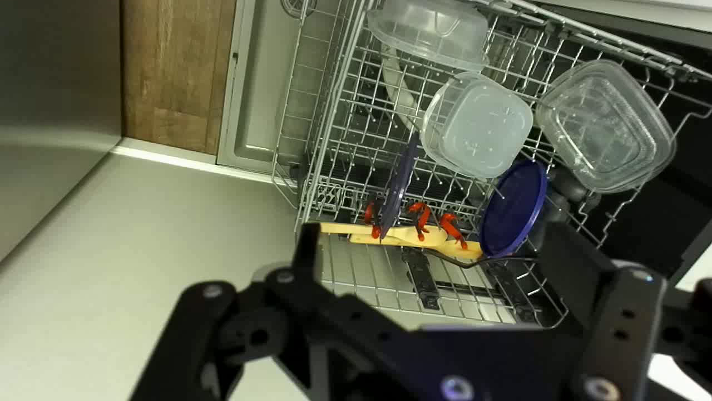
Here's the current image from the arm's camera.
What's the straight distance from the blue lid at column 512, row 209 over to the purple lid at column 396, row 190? 23.3 centimeters
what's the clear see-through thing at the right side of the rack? It's a clear plastic food container.
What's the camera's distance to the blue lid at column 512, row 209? 70.4 centimeters
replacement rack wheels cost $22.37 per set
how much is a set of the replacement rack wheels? $22.37 per set
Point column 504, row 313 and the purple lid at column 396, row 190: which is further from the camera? point column 504, row 313
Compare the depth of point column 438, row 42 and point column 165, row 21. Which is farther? point column 165, row 21
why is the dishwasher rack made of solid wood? It isn't wood, the rack is made of metal wire.
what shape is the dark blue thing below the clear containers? round, like a disc
